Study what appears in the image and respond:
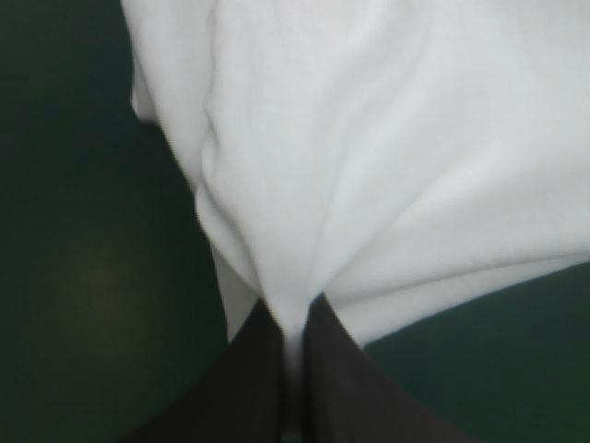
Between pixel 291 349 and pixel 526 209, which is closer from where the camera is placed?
pixel 291 349

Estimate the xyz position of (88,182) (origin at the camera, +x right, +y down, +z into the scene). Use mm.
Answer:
(-93, -8, 210)

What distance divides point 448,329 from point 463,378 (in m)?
0.03

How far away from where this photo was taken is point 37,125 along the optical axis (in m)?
0.21

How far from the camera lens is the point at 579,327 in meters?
0.22

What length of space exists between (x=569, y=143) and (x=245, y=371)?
0.18 metres

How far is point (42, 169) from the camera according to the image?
0.684 feet

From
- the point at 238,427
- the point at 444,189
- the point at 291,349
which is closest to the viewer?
the point at 238,427

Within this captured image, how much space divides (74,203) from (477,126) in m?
0.18

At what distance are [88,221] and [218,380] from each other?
0.526 ft

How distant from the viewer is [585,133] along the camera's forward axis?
0.19 m

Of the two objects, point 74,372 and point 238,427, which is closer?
point 238,427

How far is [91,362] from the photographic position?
0.22 m

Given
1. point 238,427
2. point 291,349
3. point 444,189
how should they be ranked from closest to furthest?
1. point 238,427
2. point 291,349
3. point 444,189

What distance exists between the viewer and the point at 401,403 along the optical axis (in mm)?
68

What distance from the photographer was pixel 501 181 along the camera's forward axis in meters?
0.19

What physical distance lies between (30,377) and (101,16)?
0.556 feet

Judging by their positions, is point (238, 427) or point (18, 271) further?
point (18, 271)

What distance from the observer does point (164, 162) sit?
0.21m

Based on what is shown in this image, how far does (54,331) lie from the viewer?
215 mm

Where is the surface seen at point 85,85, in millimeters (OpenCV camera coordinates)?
(-92, -51, 206)

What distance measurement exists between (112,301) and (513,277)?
7.31 inches

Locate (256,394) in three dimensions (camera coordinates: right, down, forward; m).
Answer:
(-0.005, 0.030, 0.071)
